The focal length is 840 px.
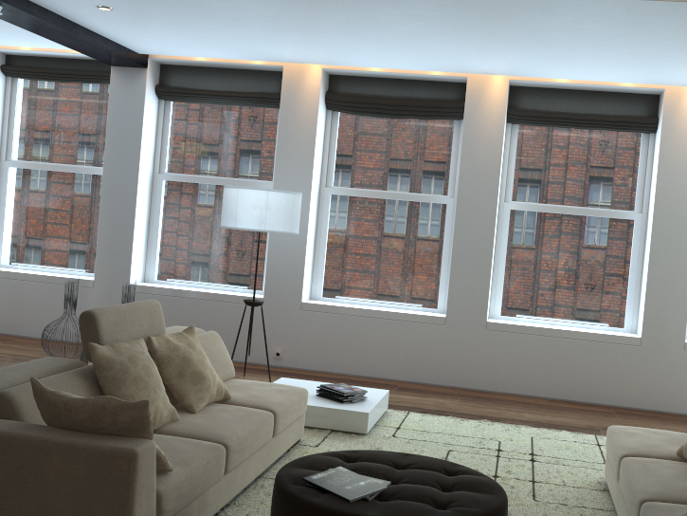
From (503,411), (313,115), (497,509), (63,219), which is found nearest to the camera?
(497,509)

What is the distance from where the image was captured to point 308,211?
27.5ft

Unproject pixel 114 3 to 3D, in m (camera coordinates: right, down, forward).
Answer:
(-1.74, -1.93, 6.47)

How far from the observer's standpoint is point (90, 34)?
759 centimetres

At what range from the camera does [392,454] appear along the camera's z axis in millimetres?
4204

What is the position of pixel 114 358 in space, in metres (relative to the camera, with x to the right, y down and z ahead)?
(-1.10, 0.48, 4.11)

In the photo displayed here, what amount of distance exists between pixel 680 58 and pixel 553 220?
2.25 meters

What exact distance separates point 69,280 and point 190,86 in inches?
93.8

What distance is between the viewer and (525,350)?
795 cm

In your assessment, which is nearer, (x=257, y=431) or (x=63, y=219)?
(x=257, y=431)

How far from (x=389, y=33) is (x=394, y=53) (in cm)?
73

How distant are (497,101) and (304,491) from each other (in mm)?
5324

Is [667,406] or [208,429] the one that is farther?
[667,406]

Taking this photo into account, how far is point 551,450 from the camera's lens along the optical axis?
5.90m

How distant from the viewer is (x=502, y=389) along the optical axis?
801 cm

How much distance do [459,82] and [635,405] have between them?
3.55 meters

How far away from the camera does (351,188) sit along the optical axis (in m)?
8.66

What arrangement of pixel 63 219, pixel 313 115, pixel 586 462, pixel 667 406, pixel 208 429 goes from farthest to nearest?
1. pixel 63 219
2. pixel 313 115
3. pixel 667 406
4. pixel 586 462
5. pixel 208 429

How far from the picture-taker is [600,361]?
781 cm

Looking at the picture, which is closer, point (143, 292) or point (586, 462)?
point (586, 462)

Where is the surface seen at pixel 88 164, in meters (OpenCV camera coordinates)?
(-2.76, -1.01, 9.28)

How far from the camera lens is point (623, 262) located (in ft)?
26.5

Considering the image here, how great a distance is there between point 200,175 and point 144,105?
0.91 metres
